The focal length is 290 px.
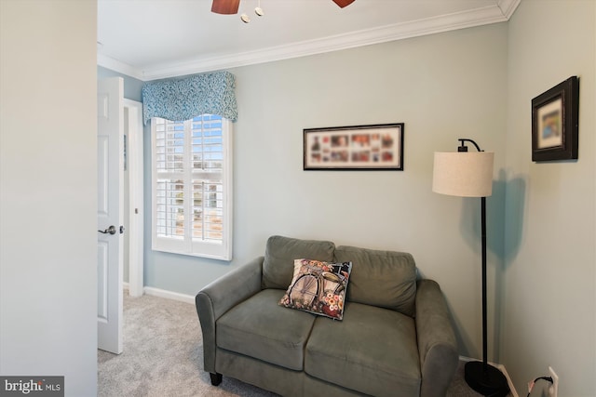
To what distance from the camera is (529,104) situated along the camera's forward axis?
1.73 m

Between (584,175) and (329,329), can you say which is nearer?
(584,175)

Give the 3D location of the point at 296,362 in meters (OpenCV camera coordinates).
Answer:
(-0.01, 0.96, 1.70)

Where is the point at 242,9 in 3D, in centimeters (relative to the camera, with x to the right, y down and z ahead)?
(-40, -138, 213)

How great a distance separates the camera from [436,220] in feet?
7.52

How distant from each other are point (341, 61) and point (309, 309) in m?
2.03

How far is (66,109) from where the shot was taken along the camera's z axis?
4.78 ft

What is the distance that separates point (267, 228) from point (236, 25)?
1777 millimetres

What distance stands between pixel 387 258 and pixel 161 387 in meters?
1.81

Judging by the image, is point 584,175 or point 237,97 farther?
point 237,97

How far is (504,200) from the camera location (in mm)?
2104

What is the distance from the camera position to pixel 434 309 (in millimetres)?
1794

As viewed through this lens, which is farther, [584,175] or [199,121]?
[199,121]

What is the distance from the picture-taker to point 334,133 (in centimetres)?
255

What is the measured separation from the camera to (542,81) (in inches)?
62.0

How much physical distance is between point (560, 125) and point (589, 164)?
10.4 inches

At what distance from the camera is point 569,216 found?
51.8 inches

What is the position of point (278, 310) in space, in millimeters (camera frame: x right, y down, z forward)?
(-131, 776, 2006)

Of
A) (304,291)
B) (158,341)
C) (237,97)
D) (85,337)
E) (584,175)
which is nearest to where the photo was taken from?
(584,175)

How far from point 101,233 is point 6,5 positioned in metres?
1.63

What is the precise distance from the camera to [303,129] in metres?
2.68

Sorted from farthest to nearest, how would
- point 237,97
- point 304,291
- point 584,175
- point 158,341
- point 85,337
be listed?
point 237,97
point 158,341
point 304,291
point 85,337
point 584,175

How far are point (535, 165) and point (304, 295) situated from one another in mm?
1603
